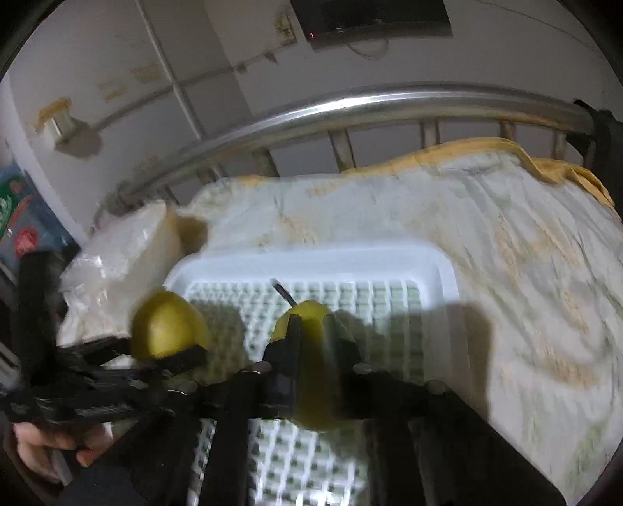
Measured in 3D, the distance from the point at <166, 215> to the point at <363, 100> is 12.2 inches.
Along the camera's viewing axis, the point at <166, 215> is 10.8 inches out.
From the lens, the point at <196, 386> is about 2.8 inches away.
Looking through the camera, the point at <225, 67> is about 38.2 inches away.
